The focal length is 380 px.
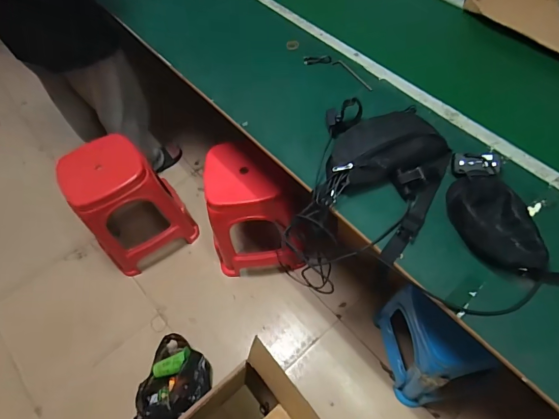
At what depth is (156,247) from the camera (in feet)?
5.18

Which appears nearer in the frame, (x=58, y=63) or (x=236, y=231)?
(x=58, y=63)

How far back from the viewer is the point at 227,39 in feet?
3.88

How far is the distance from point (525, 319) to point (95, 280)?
1534 mm

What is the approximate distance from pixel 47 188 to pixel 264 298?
116.0cm

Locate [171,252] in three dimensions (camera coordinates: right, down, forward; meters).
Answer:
(-0.449, 0.180, 1.622)

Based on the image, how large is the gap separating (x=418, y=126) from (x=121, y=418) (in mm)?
1337

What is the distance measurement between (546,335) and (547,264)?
0.16 meters

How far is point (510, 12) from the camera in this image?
114.9 centimetres

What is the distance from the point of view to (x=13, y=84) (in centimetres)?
219.9

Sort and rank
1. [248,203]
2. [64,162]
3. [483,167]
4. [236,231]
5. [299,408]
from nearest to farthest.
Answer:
[483,167]
[299,408]
[248,203]
[64,162]
[236,231]

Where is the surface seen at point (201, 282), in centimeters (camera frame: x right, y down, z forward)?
(-30.7, 29.5, 154.5)

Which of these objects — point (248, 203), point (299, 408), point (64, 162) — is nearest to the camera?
point (299, 408)

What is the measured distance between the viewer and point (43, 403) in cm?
137.4

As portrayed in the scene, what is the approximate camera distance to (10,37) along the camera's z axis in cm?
121.6

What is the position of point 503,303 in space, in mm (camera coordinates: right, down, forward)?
(418, 176, 662)

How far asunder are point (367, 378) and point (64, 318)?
1.17 metres

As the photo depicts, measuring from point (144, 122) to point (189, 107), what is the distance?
23.2cm

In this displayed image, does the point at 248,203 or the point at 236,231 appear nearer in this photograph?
the point at 248,203

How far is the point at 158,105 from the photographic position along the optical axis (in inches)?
71.17

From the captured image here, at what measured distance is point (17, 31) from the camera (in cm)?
120.7

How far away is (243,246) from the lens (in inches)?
63.20

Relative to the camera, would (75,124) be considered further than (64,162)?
Yes
